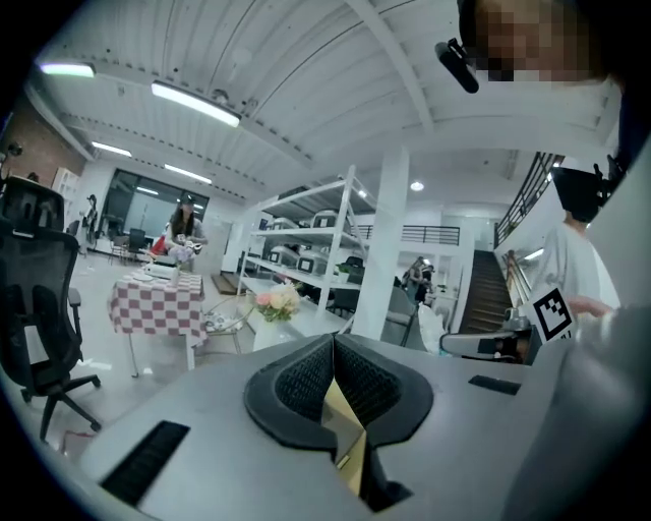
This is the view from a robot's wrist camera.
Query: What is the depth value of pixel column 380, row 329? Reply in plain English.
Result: I'd say 4.6 ft.
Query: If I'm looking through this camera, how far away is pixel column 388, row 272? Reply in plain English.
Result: It's roughly 4.5 ft from the lens.
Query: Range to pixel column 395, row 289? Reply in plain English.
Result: It's 5.0 ft away.
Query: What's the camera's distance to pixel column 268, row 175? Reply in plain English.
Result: Estimated at 10.4 ft.
